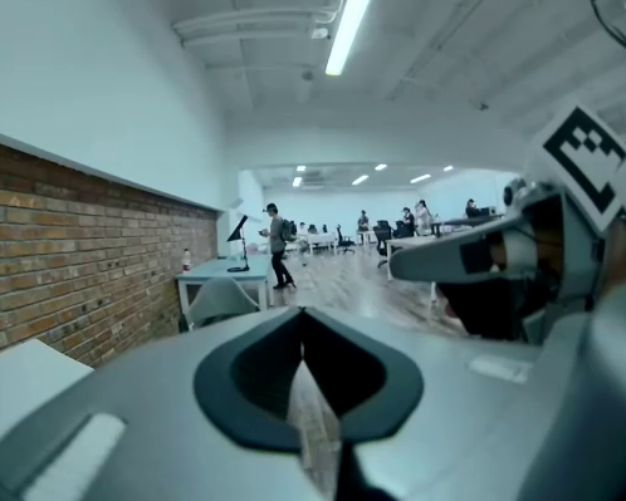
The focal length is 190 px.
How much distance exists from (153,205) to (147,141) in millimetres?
482

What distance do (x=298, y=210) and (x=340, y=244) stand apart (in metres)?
1.631

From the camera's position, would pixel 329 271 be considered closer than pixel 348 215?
Yes

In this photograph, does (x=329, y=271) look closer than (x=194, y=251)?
No

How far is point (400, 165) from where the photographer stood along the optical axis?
306.3 cm

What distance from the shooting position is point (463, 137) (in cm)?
314.9

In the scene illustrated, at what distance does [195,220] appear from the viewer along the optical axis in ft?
5.956

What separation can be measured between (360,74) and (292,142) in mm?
1557

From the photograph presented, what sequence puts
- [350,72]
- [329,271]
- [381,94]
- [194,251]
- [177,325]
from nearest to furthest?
[177,325] → [194,251] → [350,72] → [381,94] → [329,271]

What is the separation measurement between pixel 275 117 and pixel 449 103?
3.956m

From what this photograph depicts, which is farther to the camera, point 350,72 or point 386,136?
point 386,136

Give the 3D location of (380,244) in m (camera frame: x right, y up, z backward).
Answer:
(1.524, 0.117, -4.226)

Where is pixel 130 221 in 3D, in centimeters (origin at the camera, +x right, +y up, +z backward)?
(-110.6, 12.8, -84.8)

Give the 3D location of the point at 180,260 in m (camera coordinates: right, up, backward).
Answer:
(-1.194, -0.131, -1.502)

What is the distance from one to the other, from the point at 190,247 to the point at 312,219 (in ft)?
13.377

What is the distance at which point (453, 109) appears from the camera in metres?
3.035

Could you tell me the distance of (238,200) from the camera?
2581 mm

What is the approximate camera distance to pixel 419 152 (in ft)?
9.923

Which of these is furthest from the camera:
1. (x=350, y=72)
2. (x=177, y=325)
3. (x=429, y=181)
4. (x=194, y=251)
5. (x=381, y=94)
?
(x=429, y=181)

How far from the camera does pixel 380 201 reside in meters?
5.511

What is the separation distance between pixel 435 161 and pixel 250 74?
356.7 cm

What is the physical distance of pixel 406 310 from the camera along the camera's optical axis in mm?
2235

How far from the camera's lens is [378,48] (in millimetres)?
1539
